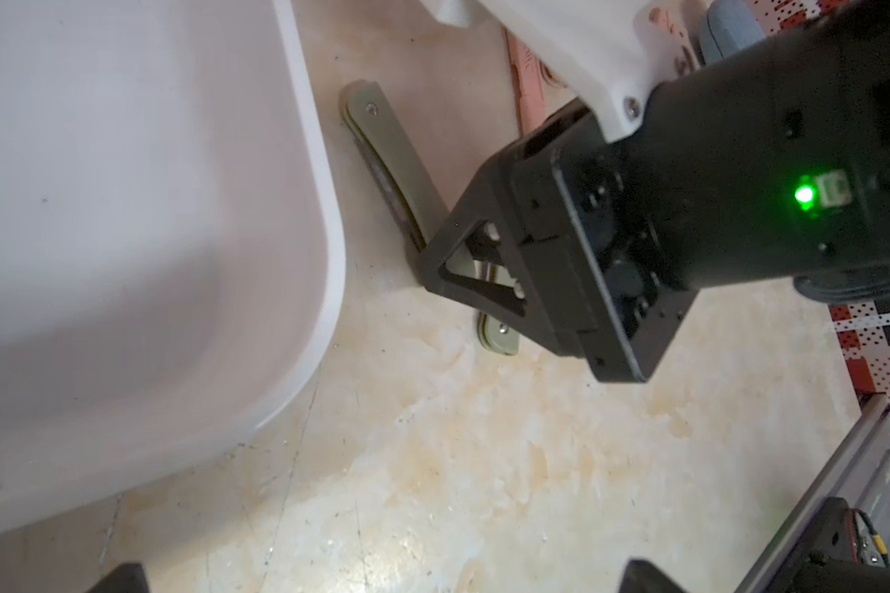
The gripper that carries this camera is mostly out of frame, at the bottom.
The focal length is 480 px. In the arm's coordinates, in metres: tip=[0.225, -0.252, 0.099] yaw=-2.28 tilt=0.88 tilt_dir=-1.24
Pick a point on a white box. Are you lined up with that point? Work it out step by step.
White box: at (58, 261)
Where the gripper would land if lowered vertically: (247, 527)
Offset right in the picture ≈ -0.066 m
Offset up in the picture ≈ 0.079 m
Picture right, in the arm's axes = (cos(yaw), sin(yaw)) = (cos(-2.28), sin(-2.28)) = (-0.651, -0.759)
Picture up, in the arm's axes = (-sin(yaw), cos(yaw)) = (0.759, -0.651)
Move = offset right × picture right + offset up × picture up = -0.066 × (-0.651, -0.759) + 0.079 × (0.759, -0.651) = (0.103, -0.001) m
New position = tip + move = (0.225, -0.252) + (0.103, -0.001) = (0.328, -0.253) m
Length of the move = √(0.103² + (-0.001)²) = 0.103 m
Lined up (within 0.02 m)? 0.103 ≥ 0.02, so no
